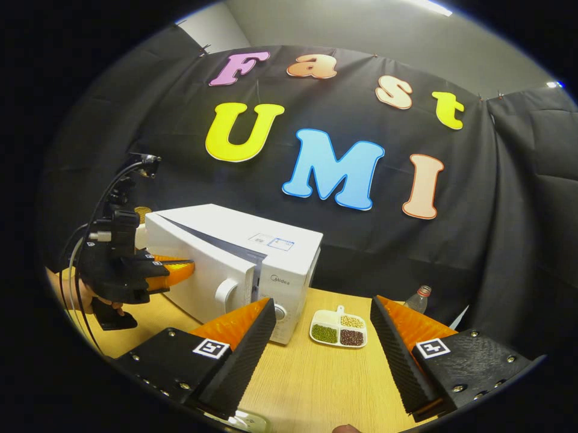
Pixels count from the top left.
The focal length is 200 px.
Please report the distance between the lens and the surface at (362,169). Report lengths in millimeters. 660 mm
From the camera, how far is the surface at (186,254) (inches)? 12.7 in
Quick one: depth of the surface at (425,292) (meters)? 0.312 m
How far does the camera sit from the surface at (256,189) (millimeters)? 744 mm
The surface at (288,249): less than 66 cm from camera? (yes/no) yes
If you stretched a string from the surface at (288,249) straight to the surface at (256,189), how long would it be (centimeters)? 43.5 cm
